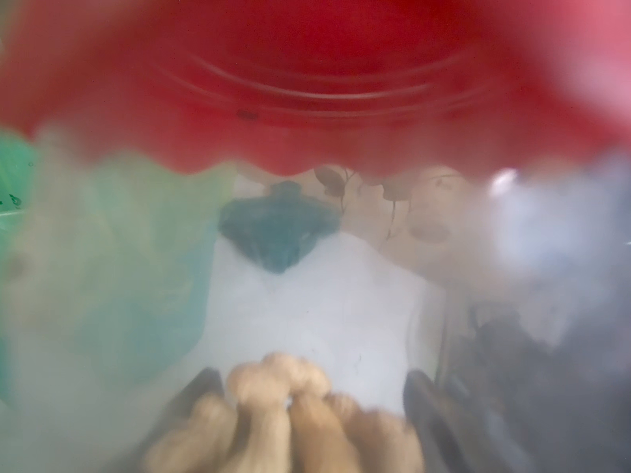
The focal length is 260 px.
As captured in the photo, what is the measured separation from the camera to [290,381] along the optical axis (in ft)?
0.290

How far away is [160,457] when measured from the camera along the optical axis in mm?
67

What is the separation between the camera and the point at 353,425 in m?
0.073

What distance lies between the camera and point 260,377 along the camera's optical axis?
0.286ft

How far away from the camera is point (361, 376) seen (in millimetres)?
351

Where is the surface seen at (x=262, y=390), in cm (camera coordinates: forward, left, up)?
(8.4, 1.7, -4.6)

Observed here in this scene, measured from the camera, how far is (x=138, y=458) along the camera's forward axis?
0.071 metres

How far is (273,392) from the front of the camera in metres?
0.083

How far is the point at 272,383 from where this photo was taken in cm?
8.6

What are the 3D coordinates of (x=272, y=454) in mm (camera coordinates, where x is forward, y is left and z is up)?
(66, 11, -51)

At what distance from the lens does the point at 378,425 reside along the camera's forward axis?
2.78 inches
